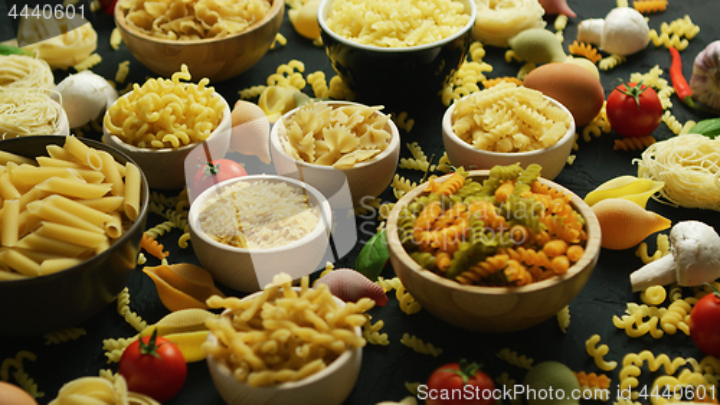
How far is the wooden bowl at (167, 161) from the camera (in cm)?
133.6
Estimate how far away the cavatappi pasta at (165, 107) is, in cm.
133.2
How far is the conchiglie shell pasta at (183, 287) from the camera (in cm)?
124.9
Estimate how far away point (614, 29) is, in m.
1.538
